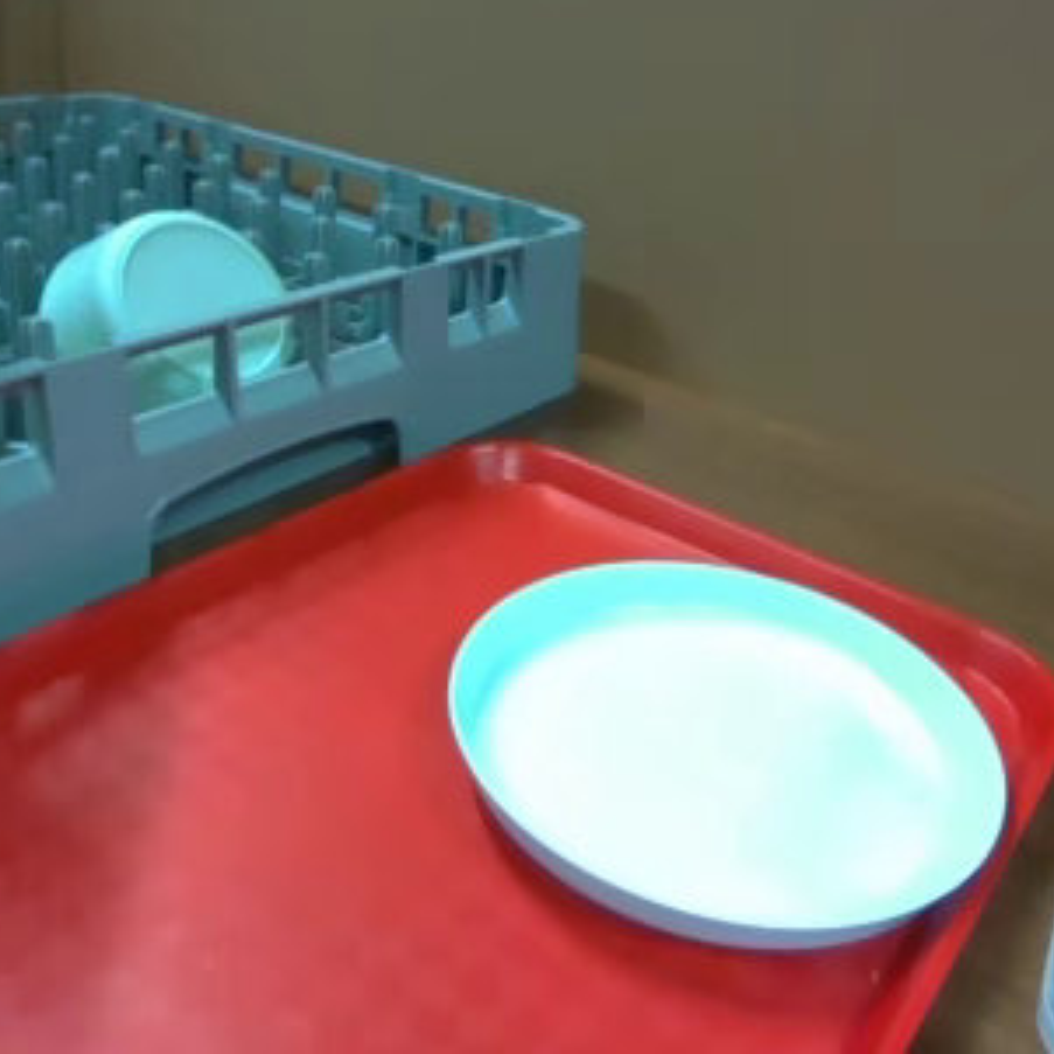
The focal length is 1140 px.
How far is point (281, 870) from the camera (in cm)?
32.9
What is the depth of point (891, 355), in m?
0.63
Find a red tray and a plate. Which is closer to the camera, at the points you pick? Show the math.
Red tray: at (264, 894), depth: about 32.0 cm
Plate: at (730, 754), depth: about 38.9 cm
Compare the depths: 32.0 < 38.9
Closer to the camera: red tray
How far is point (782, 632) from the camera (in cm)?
45.0
